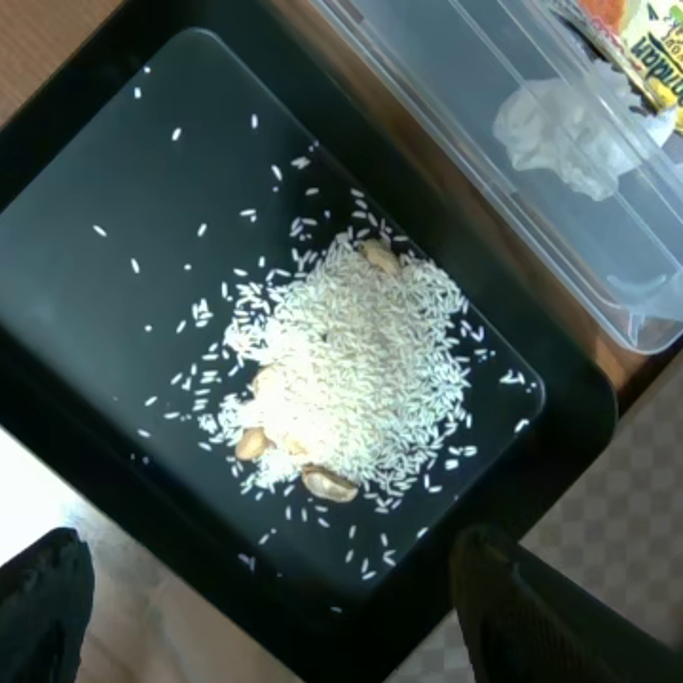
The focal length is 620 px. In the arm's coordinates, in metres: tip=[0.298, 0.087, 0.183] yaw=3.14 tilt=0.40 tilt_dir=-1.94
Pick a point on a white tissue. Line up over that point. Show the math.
White tissue: at (562, 141)
Where the gripper would land: (201, 379)
Offset right in the image ≈ 0.134 m
Offset up in the image ≈ 0.099 m
Image right, in the arm's axes = (cos(yaw), sin(yaw)) = (cos(3.14), sin(3.14)) = (-1.000, 0.002)
Image up, in the arm's axes = (-sin(yaw), cos(yaw)) = (-0.002, -1.000)
Move = offset right × image right + offset up × image up = 0.134 × (-1.000, 0.002) + 0.099 × (-0.002, -1.000) = (-0.134, -0.099) m
Goal = tip + move = (0.298, 0.087) + (-0.134, -0.099) = (0.164, -0.012) m
Distance to move = √((-0.134)² + (-0.099)²) = 0.167 m
Lined up to begin with (within 0.02 m)? 0.167 ≥ 0.02, so no
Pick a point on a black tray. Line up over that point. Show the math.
Black tray: at (10, 293)
Where the gripper would land: (201, 379)
Offset right in the image ≈ -0.084 m
Offset up in the image ≈ 0.039 m
Image right, in the arm's axes = (cos(yaw), sin(yaw)) = (cos(3.14), sin(3.14)) = (-1.000, 0.002)
Image up, in the arm's axes = (-sin(yaw), cos(yaw)) = (-0.002, -1.000)
Move = offset right × image right + offset up × image up = -0.084 × (-1.000, 0.002) + 0.039 × (-0.002, -1.000) = (0.084, -0.039) m
Goal = tip + move = (0.298, 0.087) + (0.084, -0.039) = (0.382, 0.048) m
Distance to move = √(0.084² + (-0.039)²) = 0.093 m
Lined up to begin with (within 0.02 m)? 0.093 ≥ 0.02, so no
